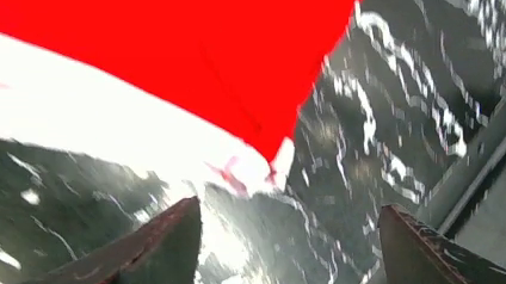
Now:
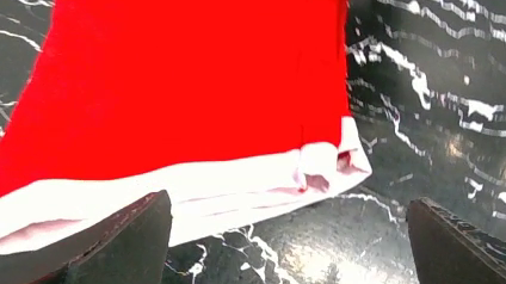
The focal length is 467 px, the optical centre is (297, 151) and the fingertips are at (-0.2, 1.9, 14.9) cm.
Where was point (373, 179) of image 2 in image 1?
[305, 191]
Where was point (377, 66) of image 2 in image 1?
[347, 99]
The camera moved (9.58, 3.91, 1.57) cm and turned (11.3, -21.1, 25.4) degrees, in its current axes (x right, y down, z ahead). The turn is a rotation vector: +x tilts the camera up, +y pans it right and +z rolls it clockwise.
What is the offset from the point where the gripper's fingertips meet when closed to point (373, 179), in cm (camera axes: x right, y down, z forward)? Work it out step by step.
In image 1: (305, 191)
Lens distortion: small
Without the rotation = (305, 191) rotated by (-11.3, 21.1, -25.4) degrees = (526, 243)
Disparity in x = 526 - 373 = 153 px
Pixels from centre = 526 - 297 = 229 px
Depth = (focal length × move right - pixels from centre × move ahead) / disparity = (467 × 9.58 - 229 × 1.57) / 153 = (4473.86 - 359.53) / 153 = 4114.33 / 153 = 26.9 cm
Right of the camera = (x - centre x) × depth / focal length = (373 - 297) × 26.9 / 467 = 4.4 cm
Down from the camera = (y - centre y) × depth / focal length = (179 - 151) × 26.9 / 467 = 1.6 cm
Offset = (right, down, depth) - fingertips = (4.4, 1.6, 26.9) - (-0.2, 1.9, 14.9) = (4.6, -0.3, 12.0) cm
Would the fingertips close on that exact spot? no
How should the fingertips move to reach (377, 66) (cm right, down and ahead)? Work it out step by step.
In image 1: (347, 99)
Lens distortion: small
Without the rotation = (347, 99) rotated by (-11.3, 21.1, -25.4) degrees = (520, 130)
Disparity in x = 520 - 377 = 143 px
Pixels from centre = 520 - 297 = 223 px
Depth = (focal length × move right - pixels from centre × move ahead) / disparity = (467 × 9.58 - 223 × 1.57) / 143 = (4473.86 - 350.11) / 143 = 4123.75 / 143 = 28.8 cm
Right of the camera = (x - centre x) × depth / focal length = (377 - 297) × 28.8 / 467 = 4.9 cm
Down from the camera = (y - centre y) × depth / focal length = (66 - 151) × 28.8 / 467 = -5.2 cm
Offset = (right, down, depth) - fingertips = (4.9, -5.2, 28.8) - (-0.2, 1.9, 14.9) = (5.1, -7.1, 13.9) cm
Would the fingertips close on that exact spot? no
